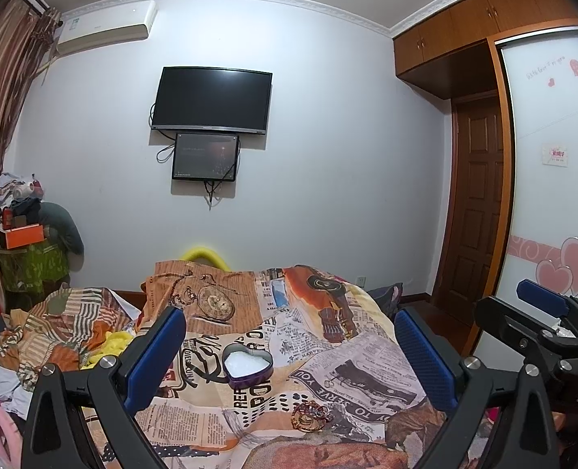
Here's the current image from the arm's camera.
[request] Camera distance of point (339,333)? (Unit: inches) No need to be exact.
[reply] approx. 25 in
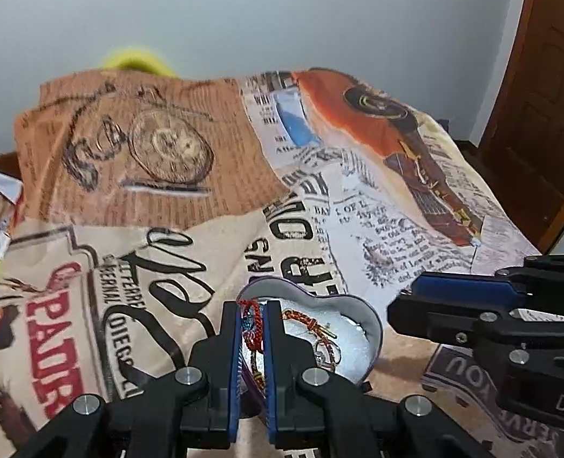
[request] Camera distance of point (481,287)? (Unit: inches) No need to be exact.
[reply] approx. 5 in
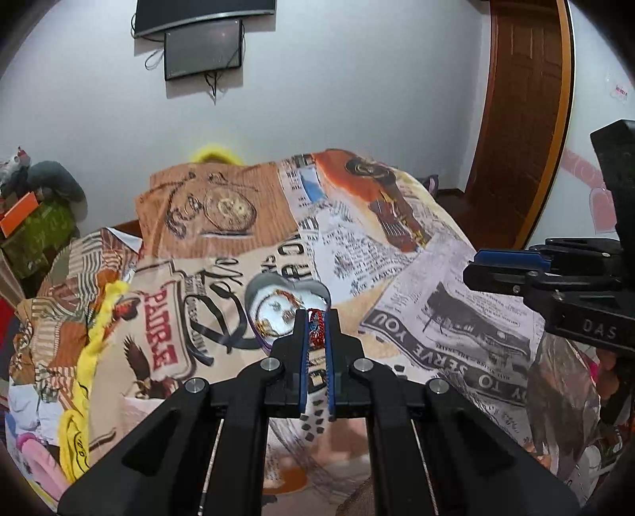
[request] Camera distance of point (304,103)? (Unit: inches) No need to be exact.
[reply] approx. 46 in
